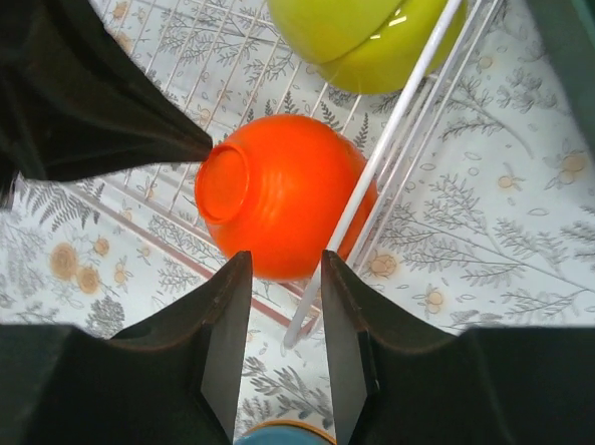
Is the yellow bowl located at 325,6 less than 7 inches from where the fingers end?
yes

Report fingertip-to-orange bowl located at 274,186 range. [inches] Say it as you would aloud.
three inches

